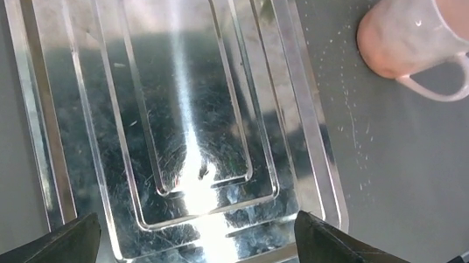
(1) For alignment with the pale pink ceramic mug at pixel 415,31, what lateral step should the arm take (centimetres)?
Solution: Right 19.7 centimetres.
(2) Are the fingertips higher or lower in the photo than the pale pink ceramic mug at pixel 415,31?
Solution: Lower.
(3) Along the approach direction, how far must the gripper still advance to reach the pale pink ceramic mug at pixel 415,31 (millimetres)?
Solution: 219 millimetres.
